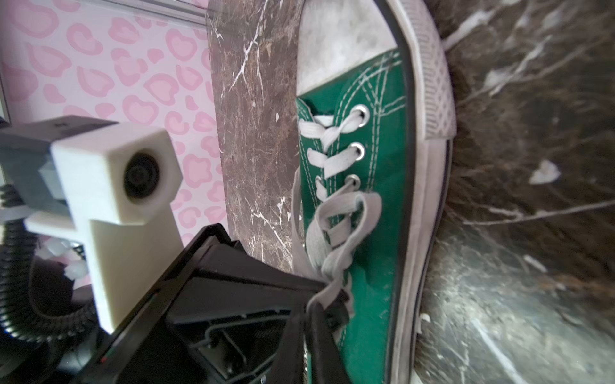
Estimate how far from the lens the sneaker @ (376, 107) is. Reply in plain English. Around 0.099 m.
Estimate the vertical offset, in the end effector's frame, from the end-effector axis to the sneaker @ (376, 107). Reply in plain English. A correction of 0.076 m up.
